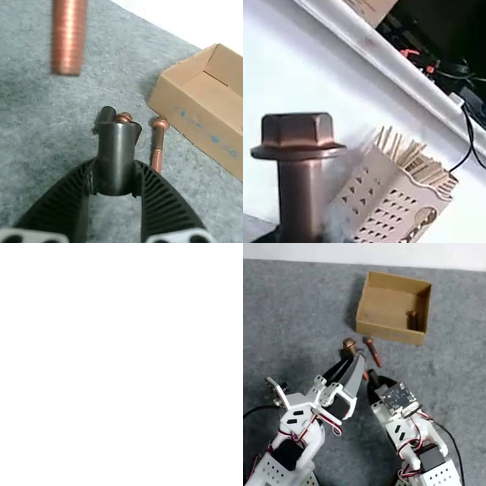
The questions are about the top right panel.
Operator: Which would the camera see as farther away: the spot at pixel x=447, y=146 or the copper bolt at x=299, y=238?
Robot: That's the spot at pixel x=447, y=146.
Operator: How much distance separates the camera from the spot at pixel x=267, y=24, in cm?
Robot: Maybe 52.9cm.
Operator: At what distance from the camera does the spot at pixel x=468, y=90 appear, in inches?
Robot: 34.2in.
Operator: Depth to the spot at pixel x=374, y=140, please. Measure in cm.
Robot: Its depth is about 71.2cm.
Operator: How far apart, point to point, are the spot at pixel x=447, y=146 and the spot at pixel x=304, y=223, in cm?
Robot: It comes to 72.0cm.
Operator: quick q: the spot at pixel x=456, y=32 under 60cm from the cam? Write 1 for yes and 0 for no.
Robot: 0
